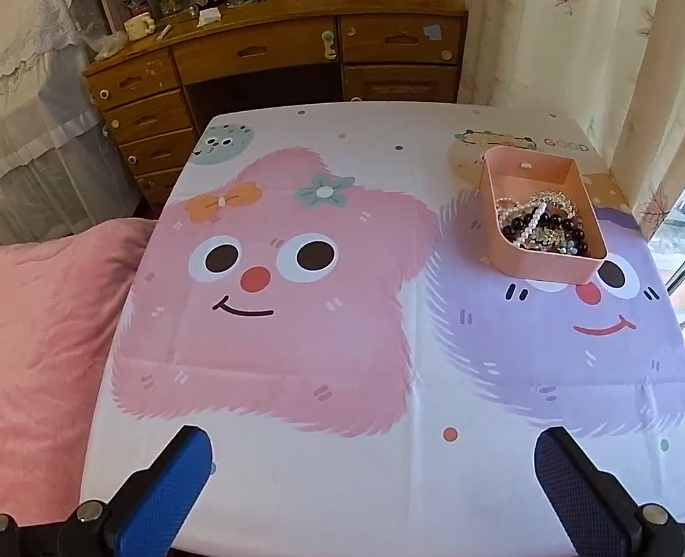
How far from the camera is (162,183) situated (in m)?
1.34

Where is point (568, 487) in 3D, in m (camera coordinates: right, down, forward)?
(0.059, 0.053, 0.076)

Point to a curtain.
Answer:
(589, 23)

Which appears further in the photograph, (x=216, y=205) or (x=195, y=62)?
(x=195, y=62)

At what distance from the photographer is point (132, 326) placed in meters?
0.39

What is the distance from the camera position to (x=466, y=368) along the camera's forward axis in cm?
32.8

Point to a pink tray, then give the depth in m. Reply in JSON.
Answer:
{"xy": [544, 267], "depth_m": 0.354}

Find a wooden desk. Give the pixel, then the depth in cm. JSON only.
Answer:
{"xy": [278, 47], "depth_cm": 93.8}

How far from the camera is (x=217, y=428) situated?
31.8 cm

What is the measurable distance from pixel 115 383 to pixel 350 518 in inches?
11.07

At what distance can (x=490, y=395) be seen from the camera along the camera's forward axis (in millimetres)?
310

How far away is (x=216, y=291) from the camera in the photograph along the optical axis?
40.7 centimetres

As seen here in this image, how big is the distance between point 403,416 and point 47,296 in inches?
28.16

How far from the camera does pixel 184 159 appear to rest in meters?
1.26

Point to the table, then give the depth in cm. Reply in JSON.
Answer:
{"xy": [307, 491], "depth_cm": 28.0}

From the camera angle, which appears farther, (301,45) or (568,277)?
(301,45)

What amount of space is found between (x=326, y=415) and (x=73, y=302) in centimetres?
56.6

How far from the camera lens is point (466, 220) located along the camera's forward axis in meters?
0.43

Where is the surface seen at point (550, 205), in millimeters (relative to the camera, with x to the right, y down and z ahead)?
(239, -91, 395)

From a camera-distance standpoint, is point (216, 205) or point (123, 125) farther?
point (123, 125)

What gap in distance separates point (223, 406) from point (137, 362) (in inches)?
4.76
